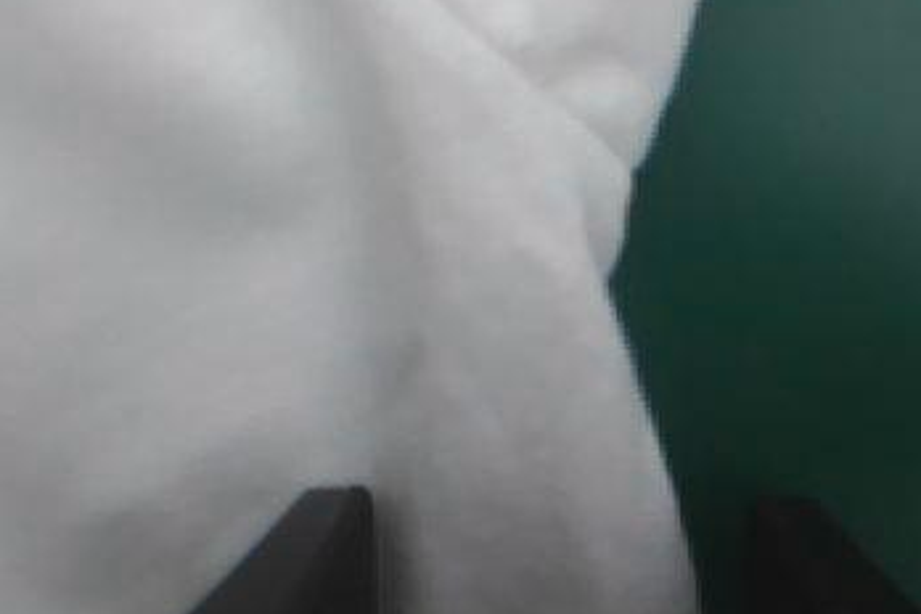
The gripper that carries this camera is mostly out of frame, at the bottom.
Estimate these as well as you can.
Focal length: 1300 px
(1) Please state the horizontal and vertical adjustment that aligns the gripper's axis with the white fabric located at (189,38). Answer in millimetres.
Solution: Left: 34 mm / up: 49 mm.
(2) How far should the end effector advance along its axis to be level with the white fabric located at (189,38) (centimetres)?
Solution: 1.5 cm.
